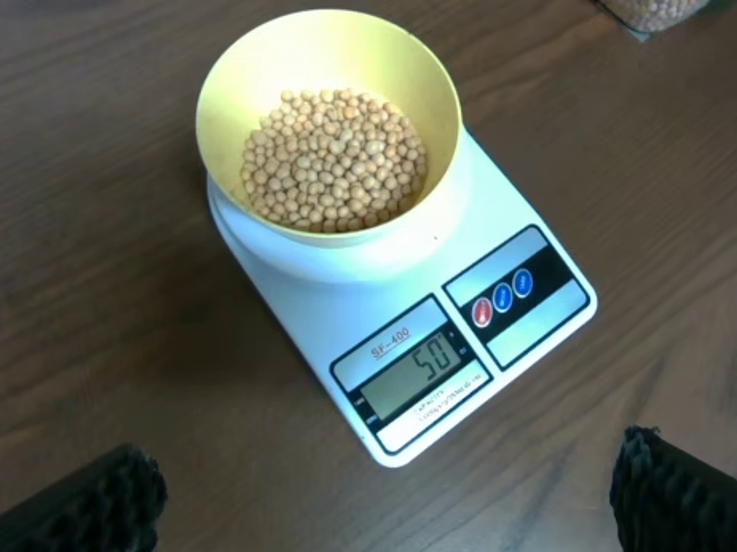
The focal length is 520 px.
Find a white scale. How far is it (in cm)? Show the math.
Position in the image: (423, 329)
Edges: (290, 335), (503, 175)
Span in pixels = √((503 - 290)² + (335 - 175)²) = 266 px
Actual span ≈ 15.1 cm
Distance = focal length × actual span / span in pixels = 520 × 15.1 / 266 = 29.5 cm
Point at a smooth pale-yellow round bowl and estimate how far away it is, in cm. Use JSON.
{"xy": [316, 50], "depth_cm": 26.4}
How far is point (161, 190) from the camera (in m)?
0.30
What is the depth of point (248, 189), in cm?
25.9
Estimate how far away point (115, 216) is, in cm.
29.8
